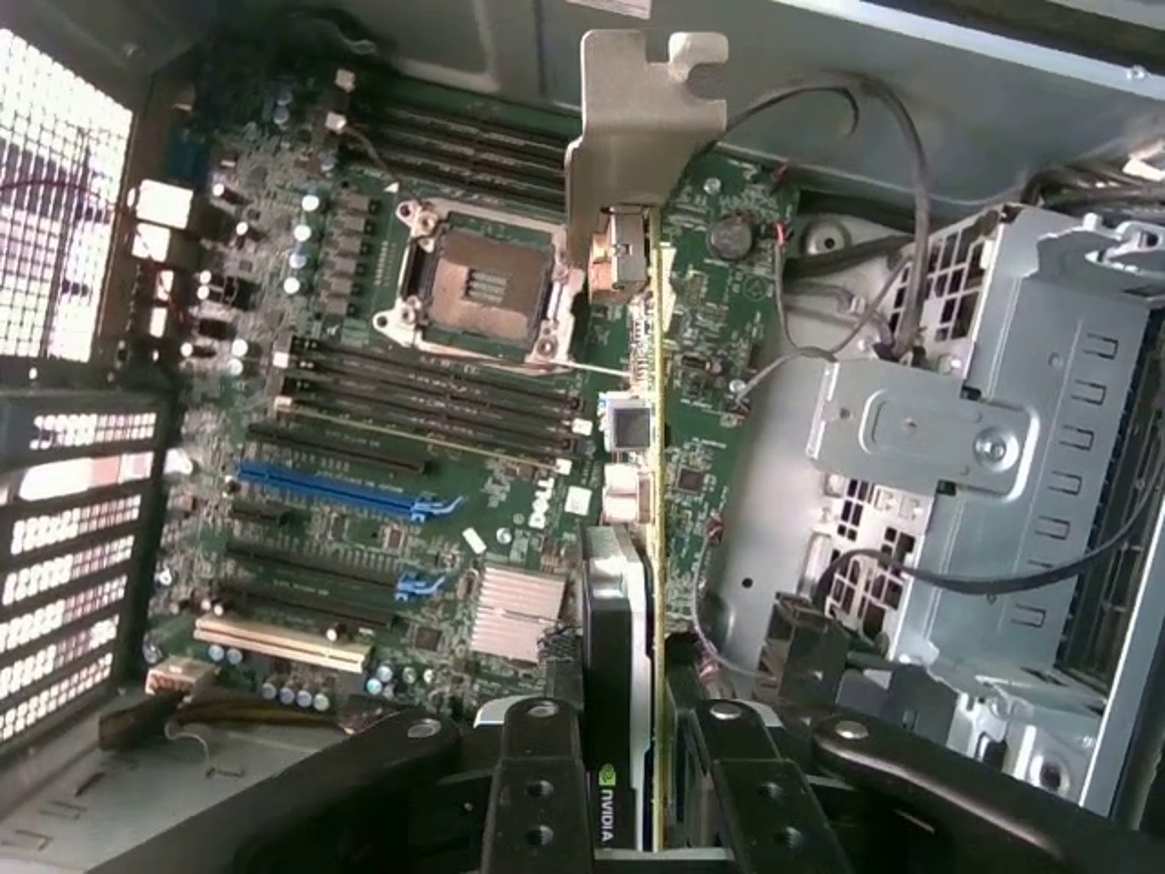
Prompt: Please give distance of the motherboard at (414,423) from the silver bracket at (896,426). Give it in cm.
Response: Just about 22.4 centimeters.

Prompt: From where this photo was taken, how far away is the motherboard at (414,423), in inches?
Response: 14.2 inches or so.

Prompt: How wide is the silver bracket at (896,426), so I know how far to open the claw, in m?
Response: Just about 0.048 meters.

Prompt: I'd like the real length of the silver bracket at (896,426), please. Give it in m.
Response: It measures roughly 0.087 meters.

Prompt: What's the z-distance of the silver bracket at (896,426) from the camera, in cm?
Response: The depth is 28.8 centimeters.

